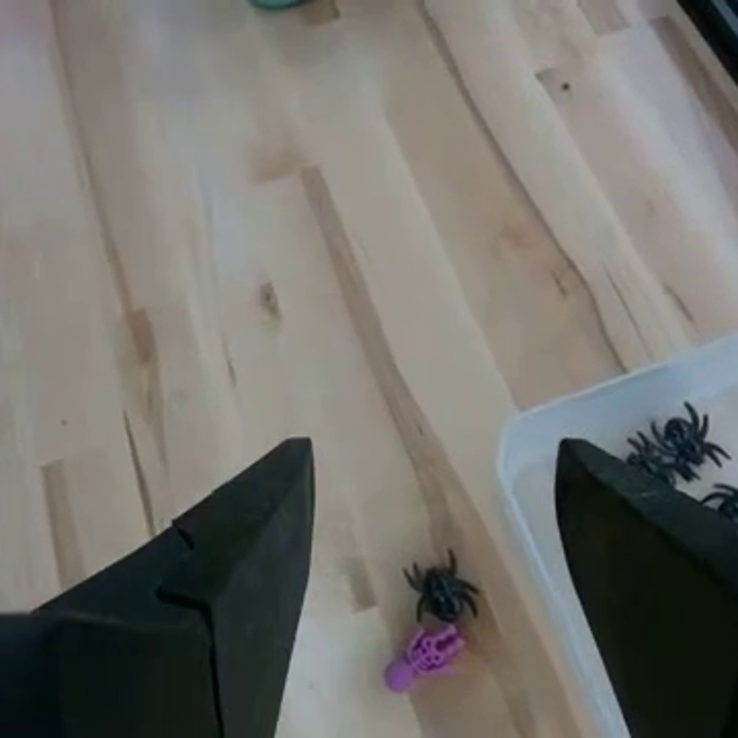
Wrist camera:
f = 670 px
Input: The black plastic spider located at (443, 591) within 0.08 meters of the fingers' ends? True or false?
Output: false
